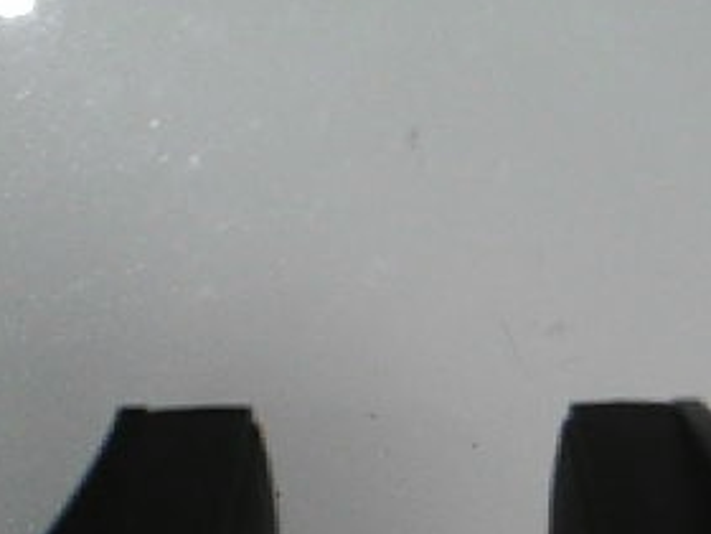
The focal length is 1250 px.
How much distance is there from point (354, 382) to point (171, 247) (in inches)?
2.22

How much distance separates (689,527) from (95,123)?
0.823ft

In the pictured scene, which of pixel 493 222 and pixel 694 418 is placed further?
pixel 493 222

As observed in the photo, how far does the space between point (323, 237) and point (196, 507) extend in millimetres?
220

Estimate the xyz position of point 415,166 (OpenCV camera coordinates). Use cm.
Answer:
(1.6, -2.6, 32.5)

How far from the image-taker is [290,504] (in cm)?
29.3

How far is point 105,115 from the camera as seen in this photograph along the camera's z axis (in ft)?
1.06

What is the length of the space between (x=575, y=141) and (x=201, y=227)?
10.1 cm

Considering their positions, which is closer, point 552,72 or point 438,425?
point 438,425

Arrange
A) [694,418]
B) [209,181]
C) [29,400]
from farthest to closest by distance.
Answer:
[209,181] → [29,400] → [694,418]

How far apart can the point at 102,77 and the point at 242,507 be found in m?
0.24

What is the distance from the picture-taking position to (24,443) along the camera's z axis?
0.963ft

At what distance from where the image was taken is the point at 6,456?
292 millimetres

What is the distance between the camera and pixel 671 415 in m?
0.11

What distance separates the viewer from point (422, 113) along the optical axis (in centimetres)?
33.0

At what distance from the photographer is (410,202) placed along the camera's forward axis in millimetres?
321

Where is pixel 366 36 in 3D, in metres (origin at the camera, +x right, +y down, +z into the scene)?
(0.003, -0.063, 0.337)

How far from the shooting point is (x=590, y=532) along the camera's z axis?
0.10 m

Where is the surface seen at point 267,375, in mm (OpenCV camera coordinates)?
(-21, 26, 303)

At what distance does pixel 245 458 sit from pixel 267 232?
0.21 meters

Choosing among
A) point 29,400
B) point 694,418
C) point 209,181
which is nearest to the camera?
point 694,418

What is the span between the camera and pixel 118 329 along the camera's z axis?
0.30 meters

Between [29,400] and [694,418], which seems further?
[29,400]
